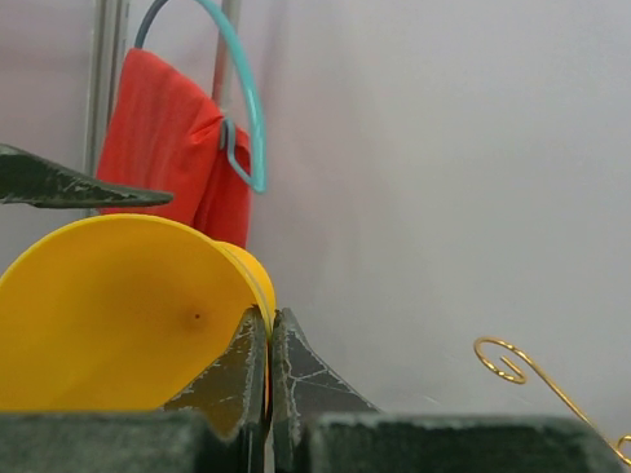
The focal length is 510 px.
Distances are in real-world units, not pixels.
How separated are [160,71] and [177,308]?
38.7 cm

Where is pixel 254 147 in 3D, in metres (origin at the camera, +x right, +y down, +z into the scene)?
(-0.045, -0.063, 0.363)

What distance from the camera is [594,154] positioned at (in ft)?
1.663

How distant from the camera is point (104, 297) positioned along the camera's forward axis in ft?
0.526

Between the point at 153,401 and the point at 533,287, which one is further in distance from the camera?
the point at 533,287

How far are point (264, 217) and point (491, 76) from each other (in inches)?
12.59

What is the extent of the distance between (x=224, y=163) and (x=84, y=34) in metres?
0.413

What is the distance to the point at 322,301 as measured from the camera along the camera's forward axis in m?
0.680

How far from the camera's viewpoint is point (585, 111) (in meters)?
0.500

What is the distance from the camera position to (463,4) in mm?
517

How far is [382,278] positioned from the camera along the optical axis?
63.4 cm

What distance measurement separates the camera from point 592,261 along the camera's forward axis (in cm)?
53.3

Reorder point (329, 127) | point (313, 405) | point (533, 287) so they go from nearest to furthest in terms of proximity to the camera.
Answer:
point (313, 405) → point (533, 287) → point (329, 127)

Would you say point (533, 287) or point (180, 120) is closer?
point (180, 120)

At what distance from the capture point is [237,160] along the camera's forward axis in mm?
406

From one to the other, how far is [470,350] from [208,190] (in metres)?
0.373

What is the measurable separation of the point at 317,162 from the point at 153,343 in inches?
18.56

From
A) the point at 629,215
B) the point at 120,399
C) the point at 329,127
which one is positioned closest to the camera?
the point at 120,399

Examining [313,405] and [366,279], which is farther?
[366,279]

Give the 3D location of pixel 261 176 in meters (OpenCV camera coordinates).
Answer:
(-0.039, -0.043, 0.363)

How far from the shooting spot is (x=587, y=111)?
500 millimetres

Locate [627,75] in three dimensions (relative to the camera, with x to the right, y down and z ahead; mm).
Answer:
(279, -144, 480)

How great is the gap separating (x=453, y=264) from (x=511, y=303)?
0.076 m
